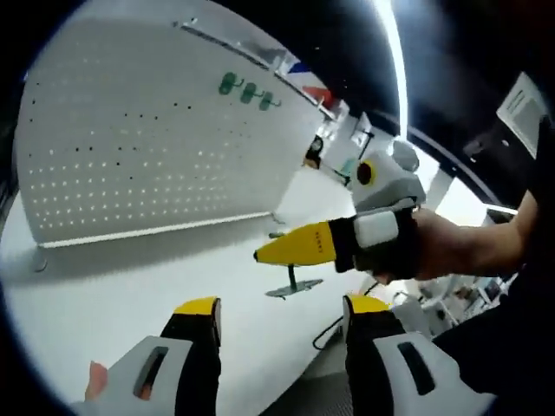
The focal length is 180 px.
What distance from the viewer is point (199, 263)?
32.5 centimetres

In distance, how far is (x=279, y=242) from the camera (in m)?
0.11

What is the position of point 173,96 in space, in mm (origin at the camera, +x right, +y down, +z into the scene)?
(-158, -172, 202)

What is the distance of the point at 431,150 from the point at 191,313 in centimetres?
598.7

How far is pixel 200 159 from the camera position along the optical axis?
0.32m

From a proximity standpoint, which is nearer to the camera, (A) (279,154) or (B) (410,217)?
(B) (410,217)

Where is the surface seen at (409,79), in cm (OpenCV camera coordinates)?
(219.7, -224.4, 190.8)

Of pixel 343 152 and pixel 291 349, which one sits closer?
pixel 291 349

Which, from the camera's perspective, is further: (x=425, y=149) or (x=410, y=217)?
(x=425, y=149)

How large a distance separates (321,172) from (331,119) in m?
2.91

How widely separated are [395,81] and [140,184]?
12.769 feet

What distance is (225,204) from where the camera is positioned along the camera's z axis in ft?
1.46

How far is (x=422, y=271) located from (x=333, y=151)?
5.25 m

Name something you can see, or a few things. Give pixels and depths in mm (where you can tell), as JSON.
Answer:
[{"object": "white perforated mounting plate", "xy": [146, 146], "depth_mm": 220}, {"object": "thin grey hook assembly", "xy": [293, 282]}, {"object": "dark cable", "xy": [326, 329]}, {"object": "white table", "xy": [130, 285], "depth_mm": 204}]

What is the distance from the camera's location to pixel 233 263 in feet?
1.20

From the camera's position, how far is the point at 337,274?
494 millimetres

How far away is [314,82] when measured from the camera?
3.37 meters

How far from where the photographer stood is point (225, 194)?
1.382 feet
